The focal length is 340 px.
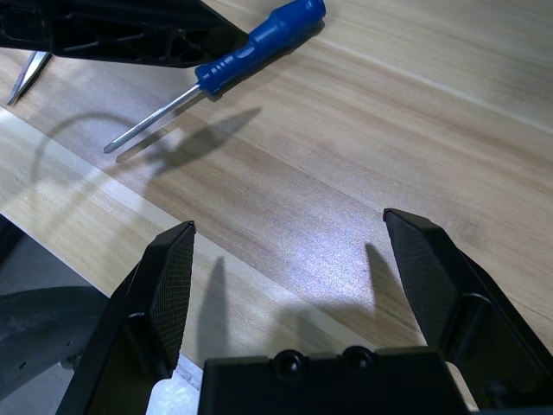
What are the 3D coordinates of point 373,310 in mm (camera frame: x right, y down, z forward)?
(51, 52, 172)

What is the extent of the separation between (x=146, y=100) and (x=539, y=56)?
247mm

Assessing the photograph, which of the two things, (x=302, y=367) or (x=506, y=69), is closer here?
(x=302, y=367)

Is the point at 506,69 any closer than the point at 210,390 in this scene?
No

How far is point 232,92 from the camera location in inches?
8.62

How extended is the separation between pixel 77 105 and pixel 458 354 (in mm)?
255

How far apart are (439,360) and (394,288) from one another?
0.379 feet

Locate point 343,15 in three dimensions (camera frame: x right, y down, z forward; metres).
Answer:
(0.048, -0.128, 0.226)

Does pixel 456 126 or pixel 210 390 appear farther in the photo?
pixel 456 126

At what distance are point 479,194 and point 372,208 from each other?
2.36 inches

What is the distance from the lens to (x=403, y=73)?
0.688 feet

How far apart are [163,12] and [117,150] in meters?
0.12

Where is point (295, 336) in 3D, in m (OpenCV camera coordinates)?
(0.012, 0.065, 0.171)

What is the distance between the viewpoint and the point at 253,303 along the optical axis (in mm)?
179

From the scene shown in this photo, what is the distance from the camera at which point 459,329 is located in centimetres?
8.4

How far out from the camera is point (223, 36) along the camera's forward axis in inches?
5.65

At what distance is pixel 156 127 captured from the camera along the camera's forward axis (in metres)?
0.22

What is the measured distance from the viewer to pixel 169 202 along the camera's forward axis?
20.2cm

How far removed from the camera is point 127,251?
19.4cm

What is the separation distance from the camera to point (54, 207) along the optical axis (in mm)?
207

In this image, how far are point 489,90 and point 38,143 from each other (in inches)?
11.33
